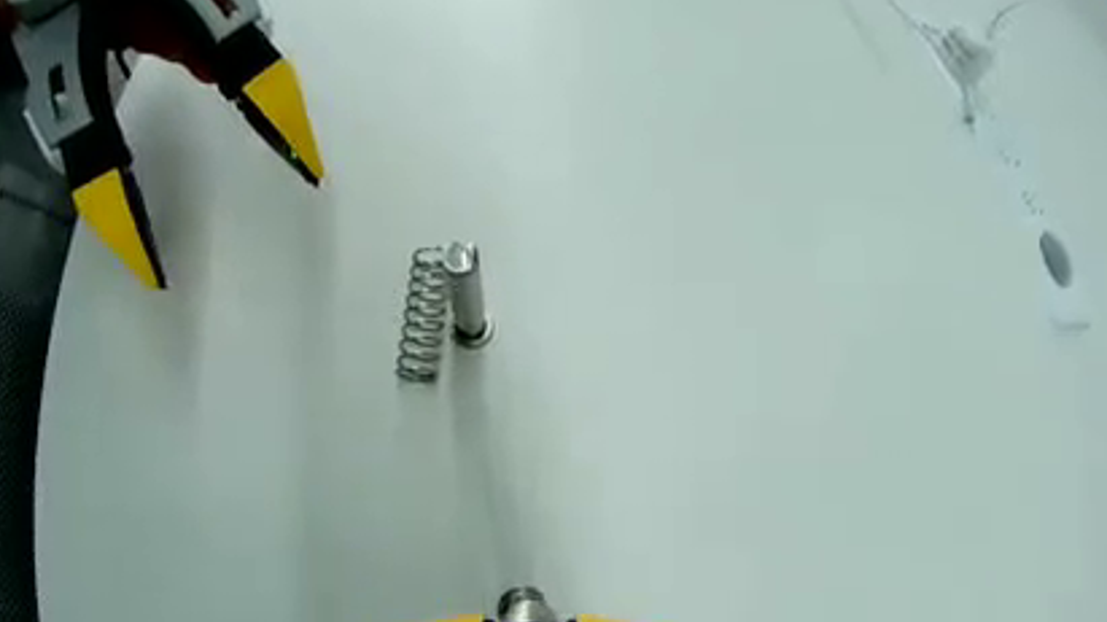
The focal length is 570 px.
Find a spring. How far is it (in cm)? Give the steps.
Location: (424, 305)
Opposite edges: (417, 379), (434, 249)
Size in pixels = sqrt((434 - 417)^2 + (379 - 249)^2) = 131 px
True size ≈ 5.2 cm
Distance from the camera = focal length * true size / size in pixels = 570 * 5.2 / 131 = 22.6 cm
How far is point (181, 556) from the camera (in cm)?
18.3
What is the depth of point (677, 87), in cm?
26.9
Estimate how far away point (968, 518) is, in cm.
19.9
